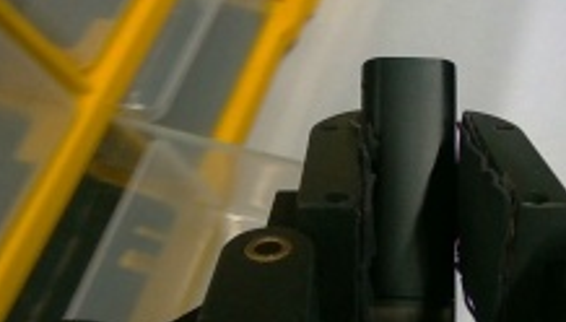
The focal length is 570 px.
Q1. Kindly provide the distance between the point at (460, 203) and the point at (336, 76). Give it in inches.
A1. 9.5 inches

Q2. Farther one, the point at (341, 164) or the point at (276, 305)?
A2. the point at (341, 164)

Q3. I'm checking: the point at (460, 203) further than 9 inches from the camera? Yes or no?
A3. no

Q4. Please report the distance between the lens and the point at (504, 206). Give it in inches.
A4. 2.8 inches

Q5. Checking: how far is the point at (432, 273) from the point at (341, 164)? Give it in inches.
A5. 0.9 inches

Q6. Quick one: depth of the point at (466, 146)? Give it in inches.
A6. 3.4 inches

